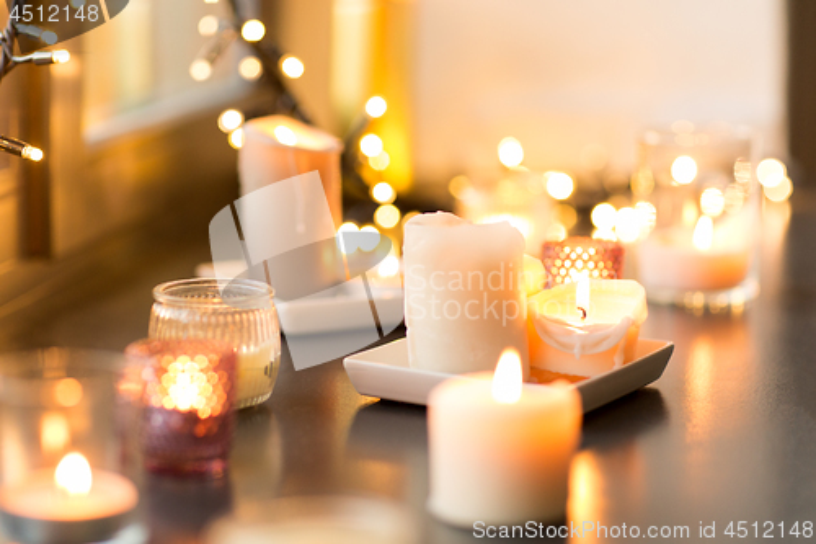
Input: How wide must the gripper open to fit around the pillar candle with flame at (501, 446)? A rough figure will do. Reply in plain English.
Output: Something like 0.07 m.
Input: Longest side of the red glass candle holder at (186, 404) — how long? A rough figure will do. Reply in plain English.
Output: Approximately 0.06 m.
